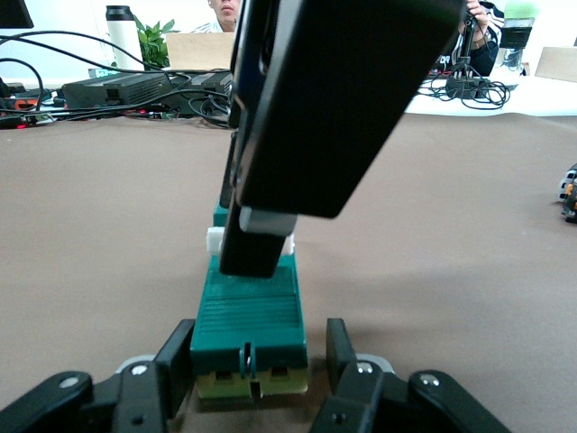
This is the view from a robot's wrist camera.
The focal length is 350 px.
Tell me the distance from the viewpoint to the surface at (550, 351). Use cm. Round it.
Roughly 16 centimeters.

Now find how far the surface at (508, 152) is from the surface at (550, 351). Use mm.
The distance is about 336 millimeters.

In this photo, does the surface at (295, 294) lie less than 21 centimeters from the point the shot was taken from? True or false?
true

